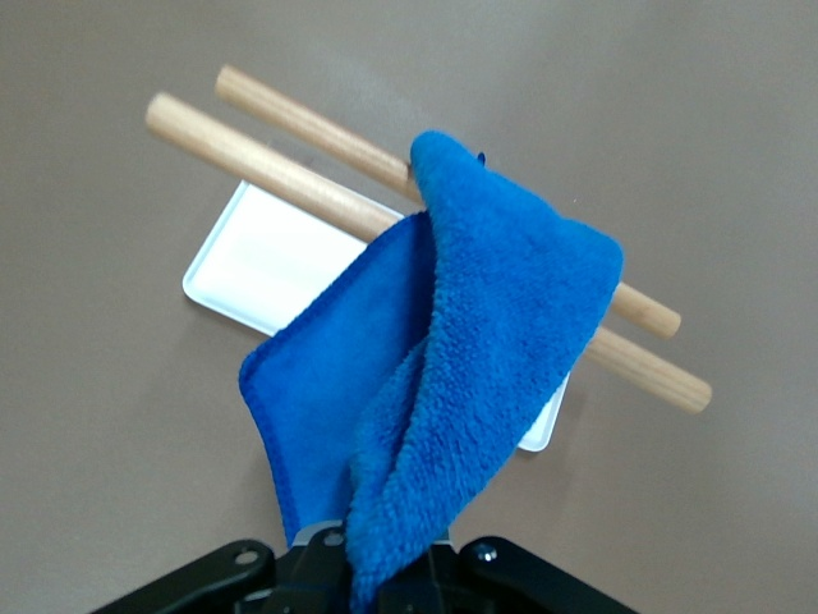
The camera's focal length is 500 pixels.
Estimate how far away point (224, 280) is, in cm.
29.4
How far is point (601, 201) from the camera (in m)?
0.370
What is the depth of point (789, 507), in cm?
34.2
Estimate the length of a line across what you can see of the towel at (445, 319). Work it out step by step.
Real size ≈ 13.9 cm
Edge pixels: (285, 528), (539, 198)
Size in the image = sqrt((539 - 285)^2 + (528 - 198)^2) = 416 px
